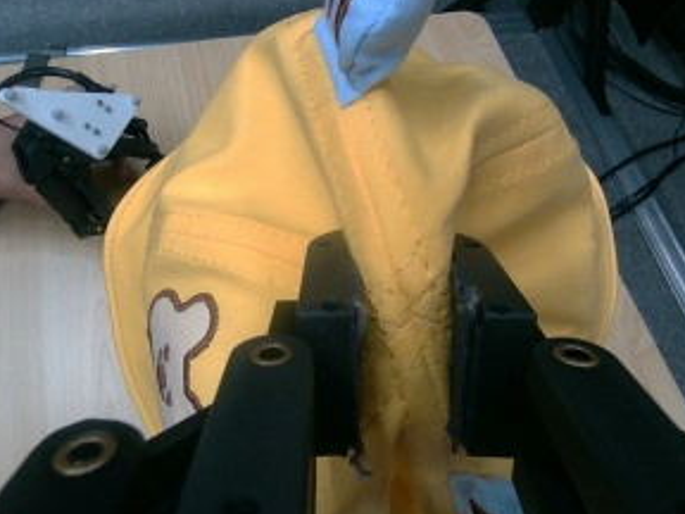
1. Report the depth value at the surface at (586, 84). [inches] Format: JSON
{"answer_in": 56.8}
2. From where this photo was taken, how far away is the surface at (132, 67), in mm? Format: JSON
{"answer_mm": 551}
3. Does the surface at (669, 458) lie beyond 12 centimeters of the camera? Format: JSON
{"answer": false}
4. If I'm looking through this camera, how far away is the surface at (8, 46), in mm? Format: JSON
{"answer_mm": 1343}
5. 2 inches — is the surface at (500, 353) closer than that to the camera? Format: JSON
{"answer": false}
